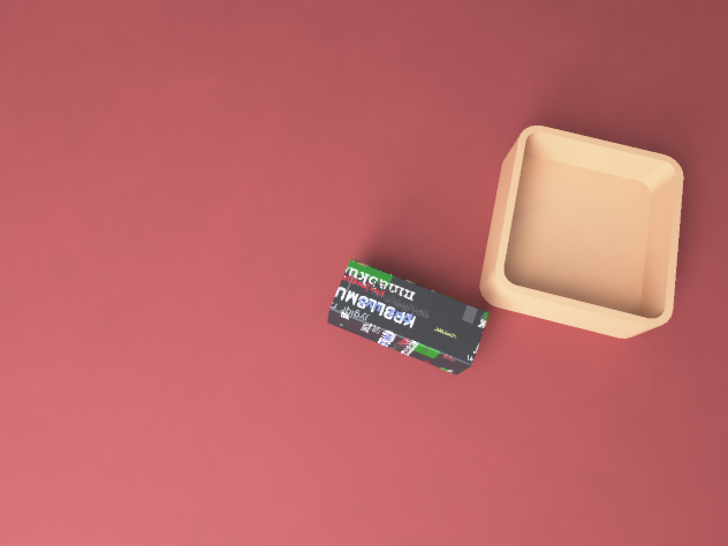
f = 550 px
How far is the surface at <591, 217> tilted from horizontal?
0°
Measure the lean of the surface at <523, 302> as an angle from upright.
0°
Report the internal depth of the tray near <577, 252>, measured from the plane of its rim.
2.6cm
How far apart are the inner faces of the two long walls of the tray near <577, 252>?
9.7cm
